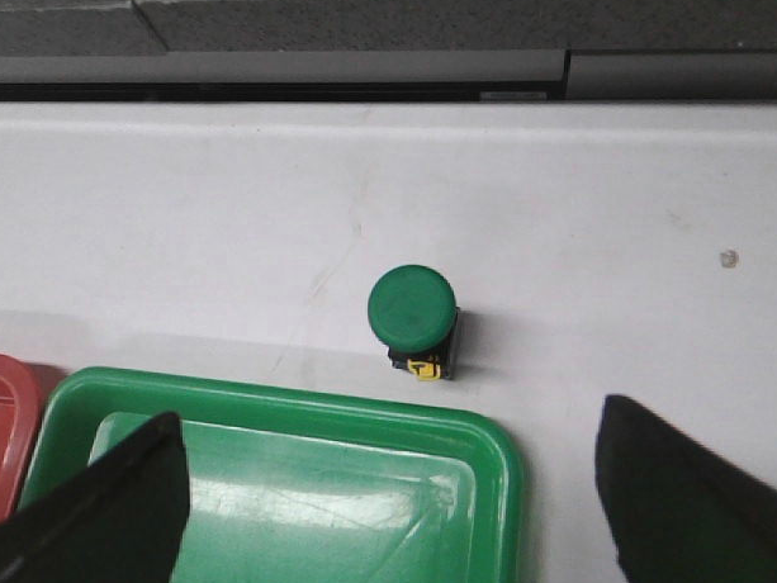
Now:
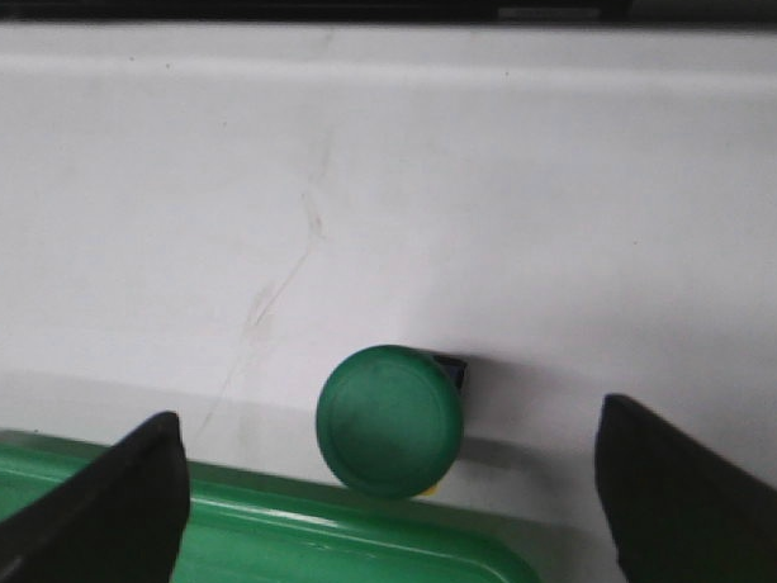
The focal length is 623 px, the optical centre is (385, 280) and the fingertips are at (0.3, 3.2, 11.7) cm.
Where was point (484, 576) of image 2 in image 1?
[474, 437]
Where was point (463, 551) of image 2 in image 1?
[458, 418]
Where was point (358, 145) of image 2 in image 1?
[387, 178]
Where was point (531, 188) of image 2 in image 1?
[504, 203]
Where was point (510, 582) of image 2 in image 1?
[492, 437]
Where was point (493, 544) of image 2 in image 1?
[480, 415]
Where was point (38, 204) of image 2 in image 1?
[162, 220]
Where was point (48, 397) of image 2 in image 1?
[165, 349]
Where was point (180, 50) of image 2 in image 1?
[267, 120]
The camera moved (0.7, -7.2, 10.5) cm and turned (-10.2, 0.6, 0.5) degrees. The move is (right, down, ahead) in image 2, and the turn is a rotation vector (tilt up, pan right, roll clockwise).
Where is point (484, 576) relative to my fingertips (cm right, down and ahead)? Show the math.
Same point in image 1: (474, 437)
Lens distortion: small
Without the rotation = (474, 437) rotated by (10.2, -0.6, -0.5) degrees = (466, 322)
Shift in y = 322 − 576 = -254 px
Pixels from centre = 322 − 280 = 42 px
Depth = (focal length × move down − pixels from centre × move ahead) / shift = (623 × (-7.2) − 42 × 10.5) / (-254) = (-4485.6 − 441) / (-254) = -4926.6 / (-254) = 19.4 cm
Right of the camera = (x − centre x) × depth / focal length = (484 − 385) × 19.4 / 623 = 3.1 cm
Down from the camera = (y − centre y) × depth / focal length = (576 − 280) × 19.4 / 623 = 9.2 cm
From the fingertips = (right, down, depth) − fingertips = (3.1, 9.2, 19.4) − (0.3, 3.2, 11.7) = (2.8, 6.0, 7.7) cm
Would the fingertips close on that exact spot? no
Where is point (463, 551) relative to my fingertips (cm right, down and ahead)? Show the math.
Same point in image 1: (458, 418)
Lens distortion: small
Without the rotation = (458, 418) rotated by (10.2, -0.6, -0.5) degrees = (450, 304)
Shift in y = 304 − 551 = -247 px
Pixels from centre = 304 − 280 = 24 px
Depth = (focal length × move down − pixels from centre × move ahead) / shift = (623 × (-7.2) − 24 × 10.5) / (-247) = (-4485.6 − 252) / (-247) = -4737.6 / (-247) = 19.2 cm
Right of the camera = (x − centre x) × depth / focal length = (463 − 385) × 19.2 / 623 = 2.4 cm
Down from the camera = (y − centre y) × depth / focal length = (551 − 280) × 19.2 / 623 = 8.4 cm
From the fingertips = (right, down, depth) − fingertips = (2.4, 8.4, 19.2) − (0.3, 3.2, 11.7) = (2.1, 5.2, 7.5) cm
Would the fingertips close on that exact spot? no
